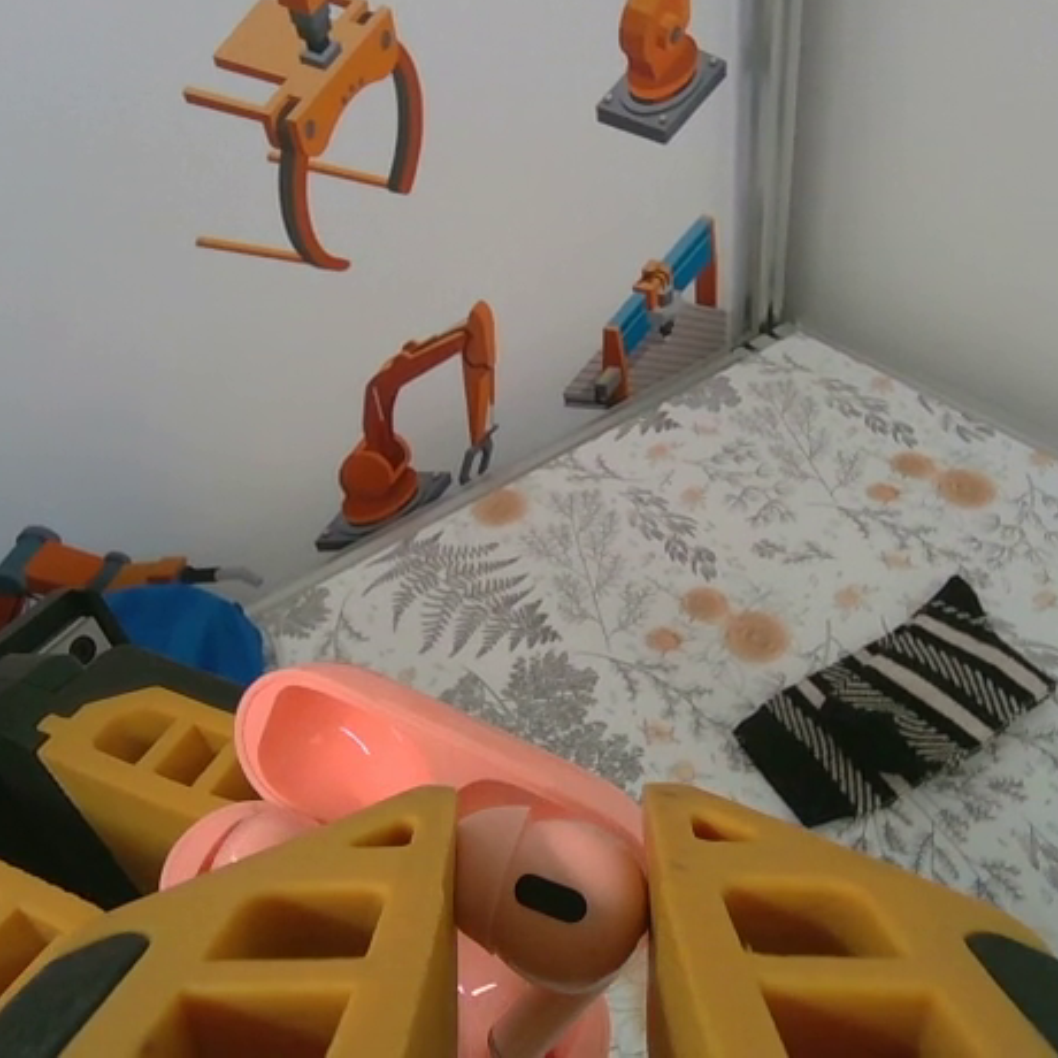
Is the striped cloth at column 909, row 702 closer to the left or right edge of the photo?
right
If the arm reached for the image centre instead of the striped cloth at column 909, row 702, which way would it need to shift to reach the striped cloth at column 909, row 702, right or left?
right
